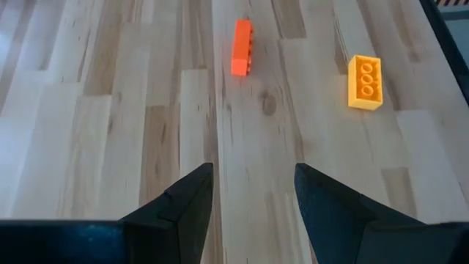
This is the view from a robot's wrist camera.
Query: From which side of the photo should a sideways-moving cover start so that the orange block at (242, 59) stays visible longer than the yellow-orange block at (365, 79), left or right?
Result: right
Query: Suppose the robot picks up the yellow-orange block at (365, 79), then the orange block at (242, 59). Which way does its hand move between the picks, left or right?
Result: left
